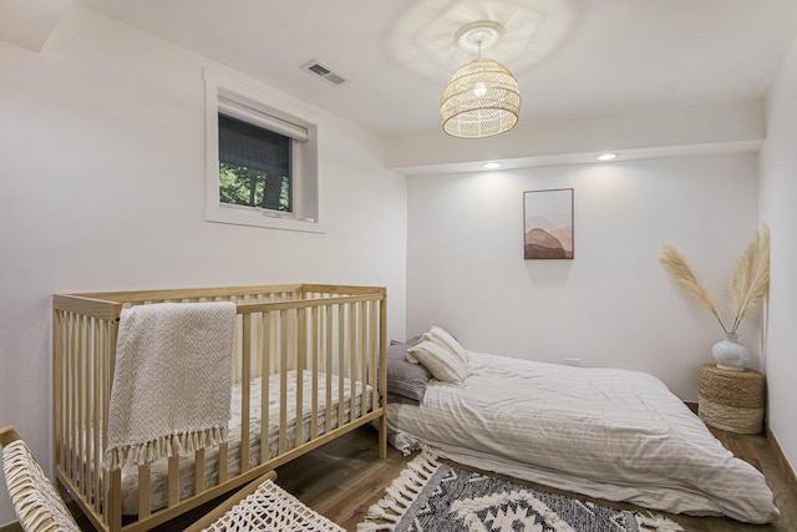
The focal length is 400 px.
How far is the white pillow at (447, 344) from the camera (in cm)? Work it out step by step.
Opposite edges: (423, 333), (468, 358)
Real size: about 38.3 cm
Size in the image = sqrt((468 - 423)^2 + (358 - 333)^2) = 51 px
Depth = focal length * real size / size in the image = 400 * 38.3 / 51 = 300.4 cm
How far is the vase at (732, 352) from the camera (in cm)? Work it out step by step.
Opposite edges: (730, 333), (730, 371)
Real size: about 26.8 cm
Size in the image = 371 - 333 = 38 px
Depth = focal length * real size / size in the image = 400 * 26.8 / 38 = 282.1 cm
